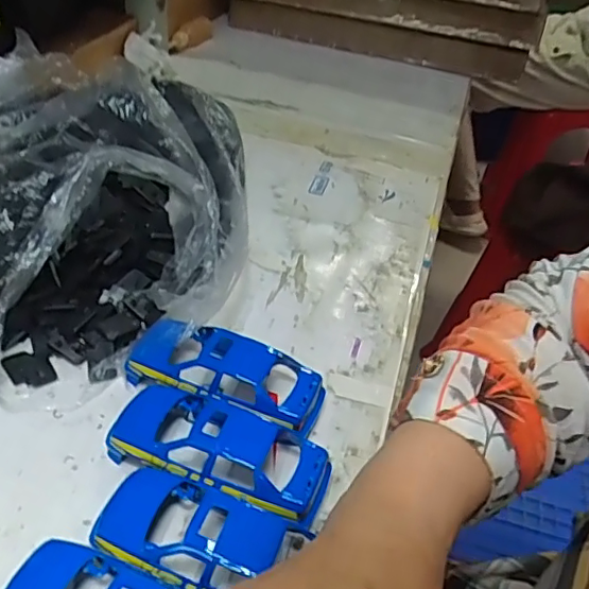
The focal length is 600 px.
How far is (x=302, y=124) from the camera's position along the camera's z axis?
70.7cm

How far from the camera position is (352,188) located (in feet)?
1.990

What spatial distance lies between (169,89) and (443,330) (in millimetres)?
1094

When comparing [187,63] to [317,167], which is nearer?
[317,167]

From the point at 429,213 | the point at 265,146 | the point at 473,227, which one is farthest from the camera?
the point at 473,227

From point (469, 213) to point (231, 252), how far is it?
147.8 cm

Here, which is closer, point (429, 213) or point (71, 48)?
point (429, 213)

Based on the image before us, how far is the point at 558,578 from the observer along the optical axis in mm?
258

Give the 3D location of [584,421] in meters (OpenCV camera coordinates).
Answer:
(0.135, 0.059, 0.280)

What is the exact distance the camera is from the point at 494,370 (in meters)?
0.270

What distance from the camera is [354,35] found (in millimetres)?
895

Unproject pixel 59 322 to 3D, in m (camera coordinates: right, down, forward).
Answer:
(-0.165, 0.019, 0.416)

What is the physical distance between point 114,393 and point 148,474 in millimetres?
83

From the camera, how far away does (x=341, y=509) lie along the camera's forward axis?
0.761 ft

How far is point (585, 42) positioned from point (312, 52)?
3.492 feet

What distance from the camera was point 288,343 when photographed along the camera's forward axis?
438mm

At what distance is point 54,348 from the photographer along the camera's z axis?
0.400 m

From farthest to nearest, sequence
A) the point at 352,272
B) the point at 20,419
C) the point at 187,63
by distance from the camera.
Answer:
the point at 187,63, the point at 352,272, the point at 20,419

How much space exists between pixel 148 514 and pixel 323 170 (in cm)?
41.6

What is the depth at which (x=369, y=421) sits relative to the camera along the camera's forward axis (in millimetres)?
394

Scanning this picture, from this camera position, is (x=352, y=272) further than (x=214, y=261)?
Yes

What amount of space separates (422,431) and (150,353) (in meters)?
0.199

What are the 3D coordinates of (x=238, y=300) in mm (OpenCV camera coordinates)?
(-43, 5, 457)
